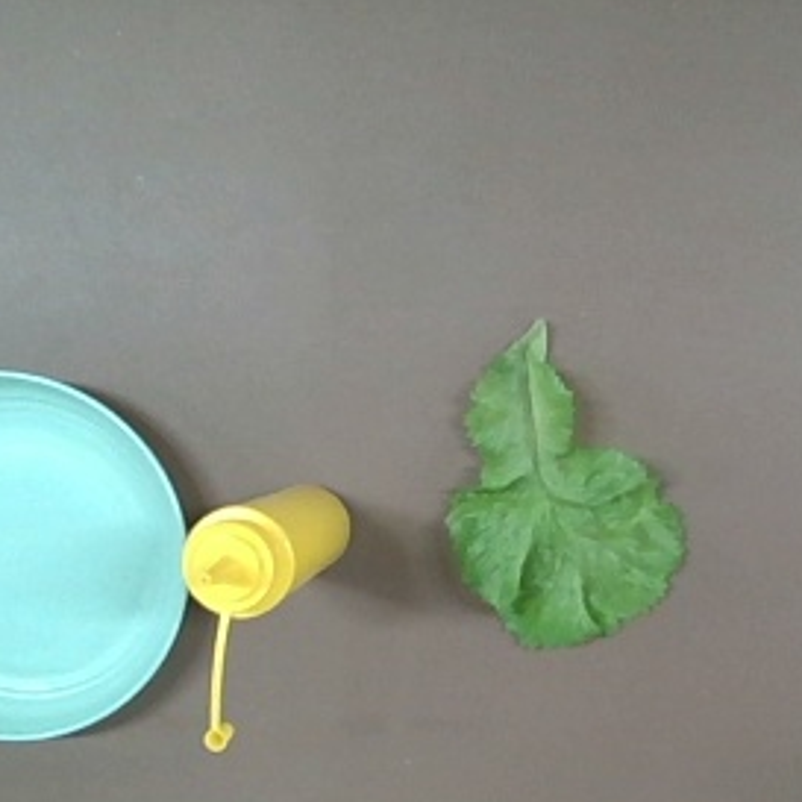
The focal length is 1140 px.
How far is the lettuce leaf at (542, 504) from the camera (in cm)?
60.9
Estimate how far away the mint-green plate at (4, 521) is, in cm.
61.4
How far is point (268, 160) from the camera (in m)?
0.59
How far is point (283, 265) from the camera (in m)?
0.60
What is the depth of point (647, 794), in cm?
63.1
